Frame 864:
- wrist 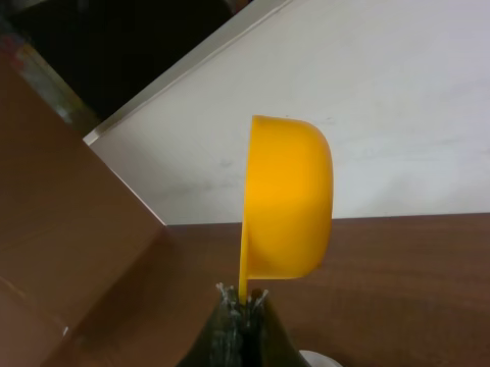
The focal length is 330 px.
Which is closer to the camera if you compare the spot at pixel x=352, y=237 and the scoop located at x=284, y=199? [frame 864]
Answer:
the scoop located at x=284, y=199
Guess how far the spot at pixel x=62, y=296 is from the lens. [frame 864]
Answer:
0.927 meters
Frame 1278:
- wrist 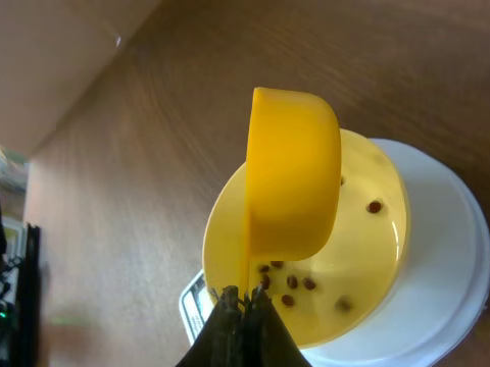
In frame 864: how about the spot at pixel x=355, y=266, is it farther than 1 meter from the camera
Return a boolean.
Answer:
false
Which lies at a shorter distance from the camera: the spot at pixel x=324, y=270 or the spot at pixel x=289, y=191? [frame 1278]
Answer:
the spot at pixel x=289, y=191
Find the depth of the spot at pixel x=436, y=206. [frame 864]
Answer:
0.481 meters
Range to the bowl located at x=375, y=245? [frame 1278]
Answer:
0.182 meters
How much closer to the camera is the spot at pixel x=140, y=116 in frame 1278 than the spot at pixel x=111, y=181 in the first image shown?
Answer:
0.509 meters
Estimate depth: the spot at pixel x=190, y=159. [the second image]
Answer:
0.414 meters
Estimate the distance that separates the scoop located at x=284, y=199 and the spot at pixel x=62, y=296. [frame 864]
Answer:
1.031 meters
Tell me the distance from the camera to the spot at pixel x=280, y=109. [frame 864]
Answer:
0.518 meters
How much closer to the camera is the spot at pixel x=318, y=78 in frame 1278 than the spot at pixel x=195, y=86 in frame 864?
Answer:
0.247 meters
